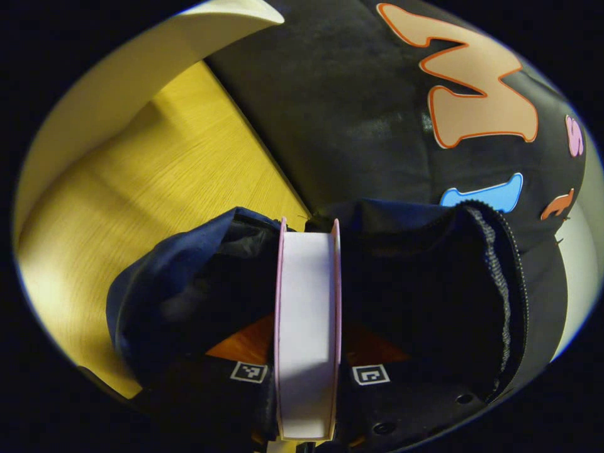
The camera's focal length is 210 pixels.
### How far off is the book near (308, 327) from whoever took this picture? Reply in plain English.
The camera sees the book near (308, 327) at a depth of 93mm.

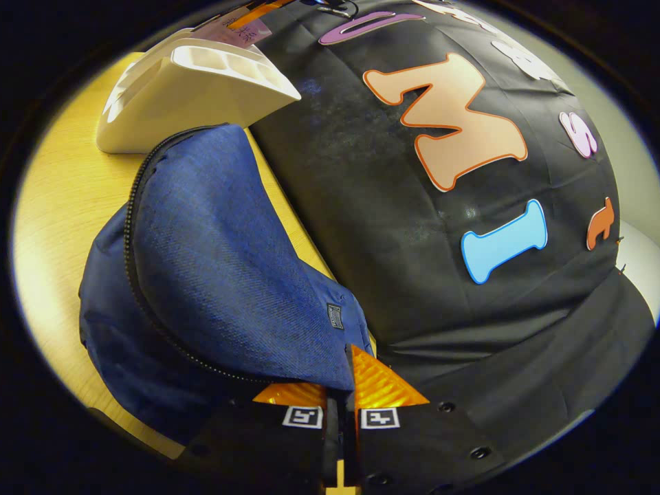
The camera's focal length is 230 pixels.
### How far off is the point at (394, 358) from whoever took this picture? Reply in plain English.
The camera sees the point at (394, 358) at a depth of 634mm.

